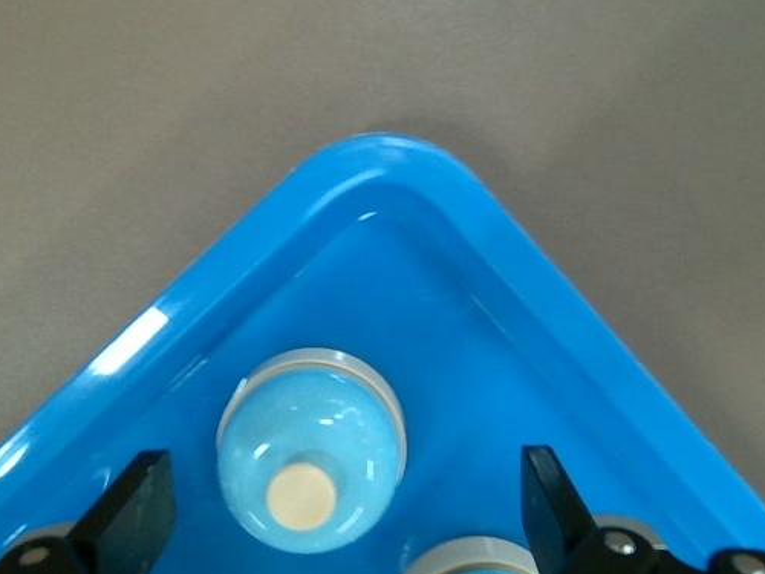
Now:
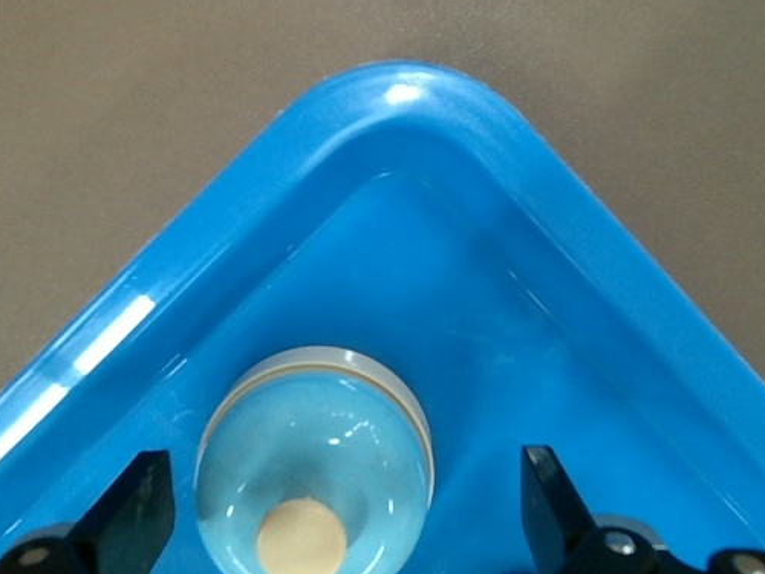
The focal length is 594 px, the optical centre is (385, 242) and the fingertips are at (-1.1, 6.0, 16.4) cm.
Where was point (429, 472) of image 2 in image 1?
[401, 448]
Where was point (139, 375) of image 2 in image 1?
[167, 375]
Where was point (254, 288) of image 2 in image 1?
[263, 304]
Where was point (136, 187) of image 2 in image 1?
[173, 218]
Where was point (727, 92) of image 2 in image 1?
[643, 154]
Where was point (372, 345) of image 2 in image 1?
[357, 347]
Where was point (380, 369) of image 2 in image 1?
[364, 367]
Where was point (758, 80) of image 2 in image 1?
[667, 145]
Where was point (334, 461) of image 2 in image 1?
[326, 436]
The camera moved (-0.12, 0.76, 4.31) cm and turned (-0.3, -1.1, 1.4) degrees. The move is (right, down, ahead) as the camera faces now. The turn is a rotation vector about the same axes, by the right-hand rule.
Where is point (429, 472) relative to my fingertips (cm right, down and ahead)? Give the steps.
In image 1: (401, 448)
Lens distortion: small
Corrected for the turn = (401, 448) rotated by (0.3, 1.1, -1.4) degrees = (417, 444)
Disparity in y = 444 - 472 = -28 px
Pixels from centre = 444 - 242 = 202 px
Depth = (focal length * move down - pixels from centre * move ahead) / disparity = (594 * 0.76 - 202 * 4.31) / (-28) = (451.44 - 870.62) / (-28) = -419.18 / (-28) = 15.0 cm
Right of the camera = (x - centre x) * depth / focal length = (429 - 385) * 15.0 / 594 = 1.1 cm
Down from the camera = (y - centre y) * depth / focal length = (472 - 242) * 15.0 / 594 = 5.8 cm
From the fingertips = (right, down, depth) - fingertips = (1.1, 5.8, 15.0) - (-1.1, 6.0, 16.4) = (2.2, -0.2, -1.4) cm
Between the fingers? maybe
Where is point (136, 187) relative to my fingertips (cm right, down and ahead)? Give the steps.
In image 1: (173, 218)
Lens distortion: small
Corrected for the turn = (173, 218) rotated by (0.3, 1.1, -1.4) degrees = (185, 220)
Disparity in x = 185 - 136 = 49 px
Pixels from centre = 185 - 385 = -200 px
Depth = (focal length * move right - pixels from centre * move ahead) / disparity = (594 * (-0.12) - (-200) * 4.31) / 49 = (-71.28 - (-862)) / 49 = 790.72 / 49 = 16.1 cm
Right of the camera = (x - centre x) * depth / focal length = (136 - 385) * 16.1 / 594 = -6.7 cm
Down from the camera = (y - centre y) * depth / focal length = (187 - 242) * 16.1 / 594 = -1.5 cm
From the fingertips = (right, down, depth) - fingertips = (-6.7, -1.5, 16.1) - (-1.1, 6.0, 16.4) = (-5.6, -7.5, -0.3) cm
Between the fingers? no
